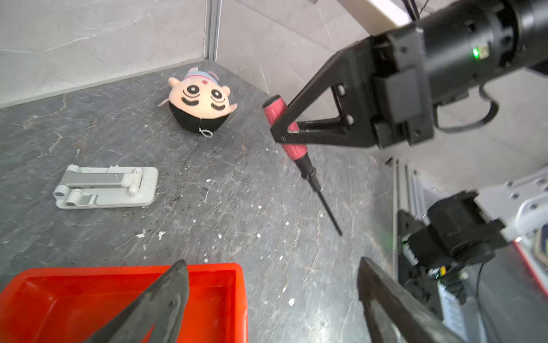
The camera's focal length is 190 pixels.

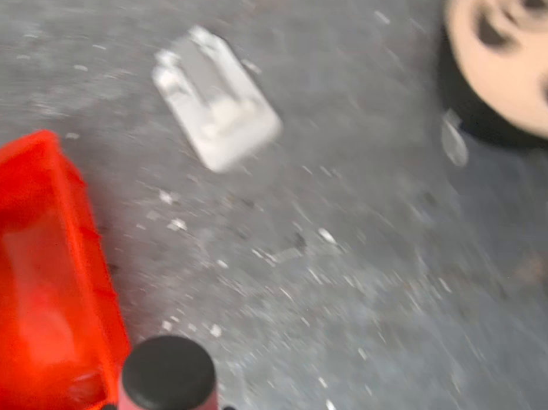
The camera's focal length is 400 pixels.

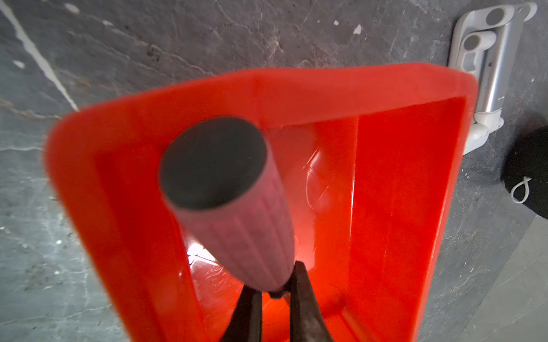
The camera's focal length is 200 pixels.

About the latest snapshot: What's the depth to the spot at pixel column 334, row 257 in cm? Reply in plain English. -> About 15.9 centimeters from the camera.
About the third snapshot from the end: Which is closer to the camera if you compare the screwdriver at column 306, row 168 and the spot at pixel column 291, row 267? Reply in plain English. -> Closer: the screwdriver at column 306, row 168
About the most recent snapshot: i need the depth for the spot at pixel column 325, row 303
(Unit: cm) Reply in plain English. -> About 17.1 centimeters from the camera.
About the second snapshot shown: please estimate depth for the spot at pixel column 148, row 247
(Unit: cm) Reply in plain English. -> About 29.9 centimeters.
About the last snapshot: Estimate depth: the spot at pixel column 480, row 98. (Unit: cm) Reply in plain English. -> 16.0 centimeters.
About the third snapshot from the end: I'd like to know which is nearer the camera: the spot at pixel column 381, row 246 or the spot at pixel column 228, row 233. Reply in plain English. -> That would be the spot at pixel column 228, row 233.
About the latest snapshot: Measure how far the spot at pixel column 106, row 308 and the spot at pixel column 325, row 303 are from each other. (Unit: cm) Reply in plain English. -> I get 15.0 centimeters.
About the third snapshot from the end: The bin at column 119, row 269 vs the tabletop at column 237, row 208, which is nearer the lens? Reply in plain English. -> The bin is closest.
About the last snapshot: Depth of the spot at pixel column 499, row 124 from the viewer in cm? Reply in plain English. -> About 17.2 centimeters.
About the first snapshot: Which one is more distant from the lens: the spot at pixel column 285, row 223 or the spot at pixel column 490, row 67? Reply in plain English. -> The farther one is the spot at pixel column 285, row 223.
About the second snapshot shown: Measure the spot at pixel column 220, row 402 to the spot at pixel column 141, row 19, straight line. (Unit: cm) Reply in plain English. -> Looks like 32.2 centimeters.
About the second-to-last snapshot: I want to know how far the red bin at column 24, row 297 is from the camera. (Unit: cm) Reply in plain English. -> Around 28.8 centimeters.
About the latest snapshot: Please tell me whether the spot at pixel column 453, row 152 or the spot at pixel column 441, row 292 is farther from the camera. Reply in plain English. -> The spot at pixel column 441, row 292.
